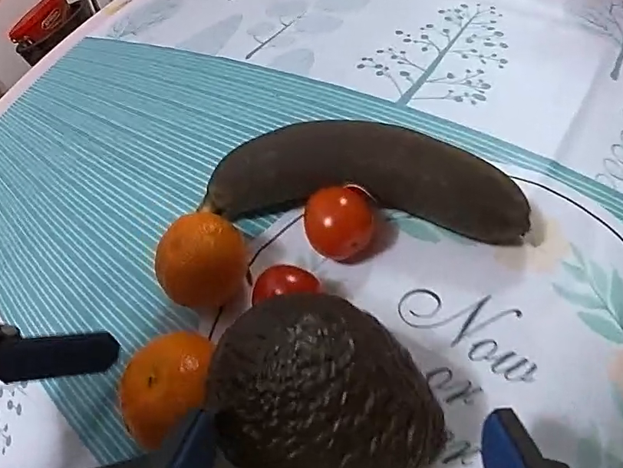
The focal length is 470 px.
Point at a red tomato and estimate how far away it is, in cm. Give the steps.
Position in the image: (339, 221)
Edge pixels: (339, 187), (339, 260)
Apparent size = 260 - 187 = 73 px
True size ≈ 2.9 cm
Depth = focal length * true size / apparent size = 470 * 2.9 / 73 = 18.7 cm
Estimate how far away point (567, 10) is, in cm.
26.1
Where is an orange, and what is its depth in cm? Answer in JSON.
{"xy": [164, 377], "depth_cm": 14.4}
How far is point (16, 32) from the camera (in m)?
0.94
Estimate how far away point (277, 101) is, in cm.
25.7
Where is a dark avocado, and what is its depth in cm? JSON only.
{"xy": [322, 405], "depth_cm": 11.8}
